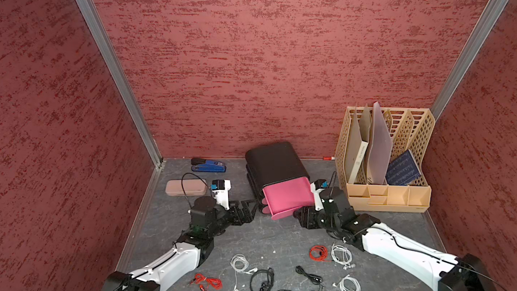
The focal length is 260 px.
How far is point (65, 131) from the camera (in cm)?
71.0
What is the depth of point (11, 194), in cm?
56.6
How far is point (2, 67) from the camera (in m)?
0.544
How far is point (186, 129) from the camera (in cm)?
114.0
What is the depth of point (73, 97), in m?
0.741
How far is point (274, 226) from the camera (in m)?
1.012
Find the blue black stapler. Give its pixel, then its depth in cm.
(203, 164), 117.5 cm
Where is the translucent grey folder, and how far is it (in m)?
(379, 154), 1.045 m
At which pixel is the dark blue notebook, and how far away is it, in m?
(402, 169), 1.039 m
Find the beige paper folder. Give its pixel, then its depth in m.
(359, 136), 0.880 m
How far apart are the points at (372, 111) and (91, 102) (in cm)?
97.5
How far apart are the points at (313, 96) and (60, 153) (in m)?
0.829
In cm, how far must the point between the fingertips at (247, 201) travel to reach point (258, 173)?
14.9
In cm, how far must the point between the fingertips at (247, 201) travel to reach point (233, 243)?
20.1
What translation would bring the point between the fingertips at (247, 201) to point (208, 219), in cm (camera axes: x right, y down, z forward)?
-8.7, 3.5, -18.2
